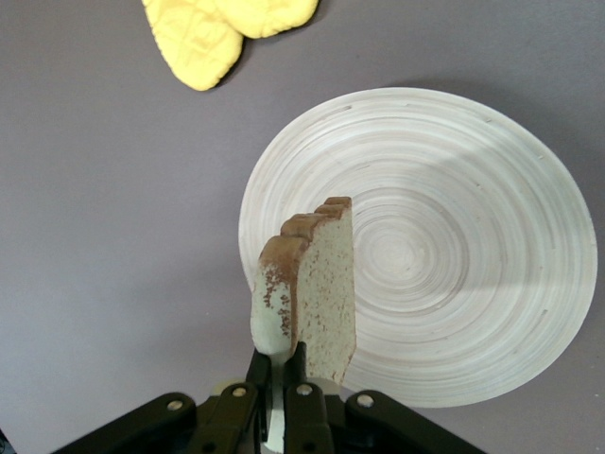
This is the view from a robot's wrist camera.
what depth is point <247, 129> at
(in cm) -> About 37.8 cm.
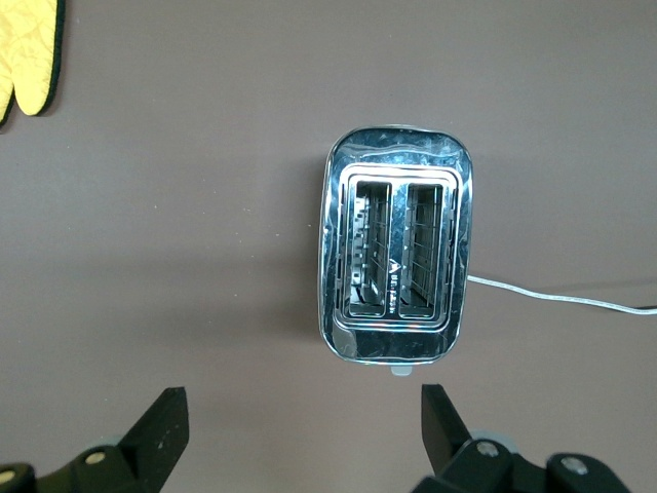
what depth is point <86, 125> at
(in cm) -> About 56.2 cm.
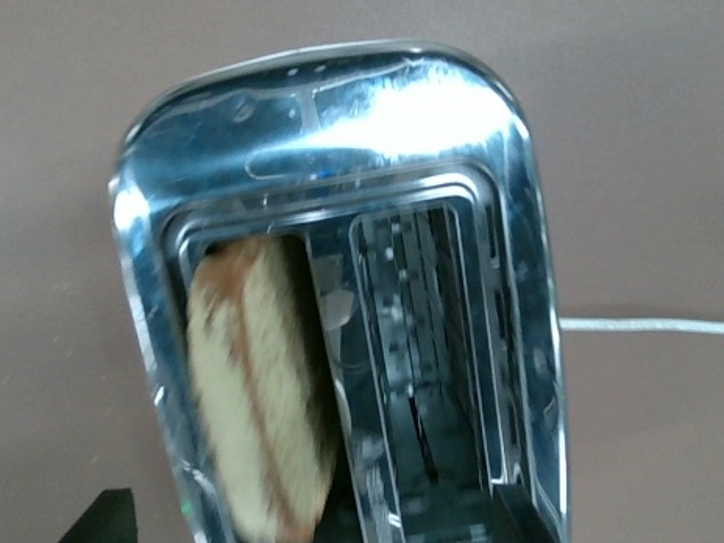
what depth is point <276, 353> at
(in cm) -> About 20.2 cm.
